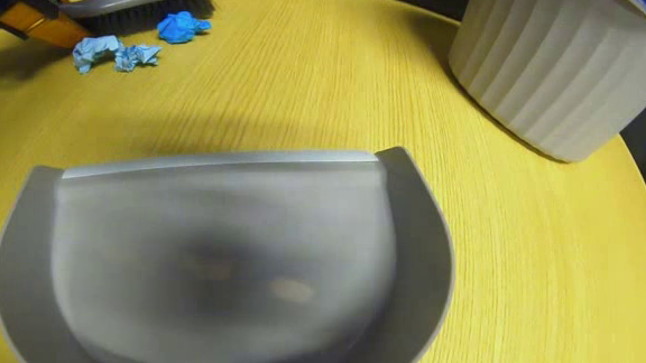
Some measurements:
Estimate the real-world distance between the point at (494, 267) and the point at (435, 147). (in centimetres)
10.1 cm or so.
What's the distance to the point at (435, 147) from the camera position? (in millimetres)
Looks like 254 mm.
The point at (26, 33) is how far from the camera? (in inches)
That's 7.7 in.
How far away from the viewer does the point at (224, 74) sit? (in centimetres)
Roughly 25.9 cm.
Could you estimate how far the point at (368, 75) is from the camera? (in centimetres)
Its depth is about 29.6 cm.
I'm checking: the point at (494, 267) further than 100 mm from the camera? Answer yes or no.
Yes.
